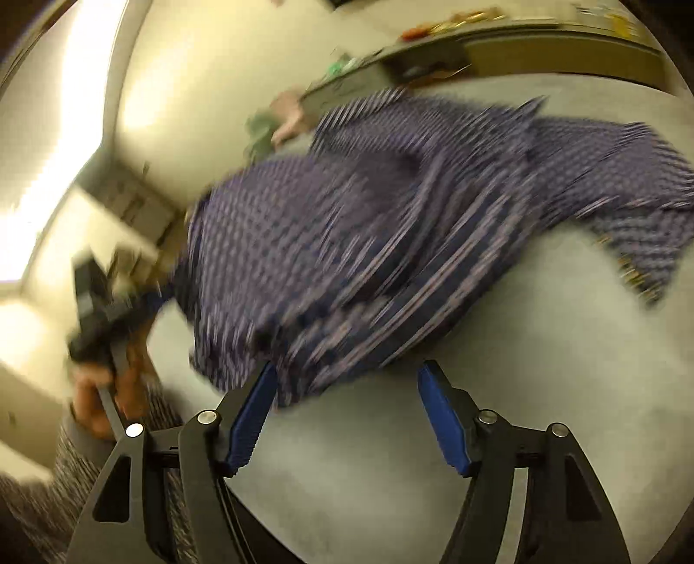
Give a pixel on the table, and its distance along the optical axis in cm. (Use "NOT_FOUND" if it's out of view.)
[542, 369], 18.8 centimetres

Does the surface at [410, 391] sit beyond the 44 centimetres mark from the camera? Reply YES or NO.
NO

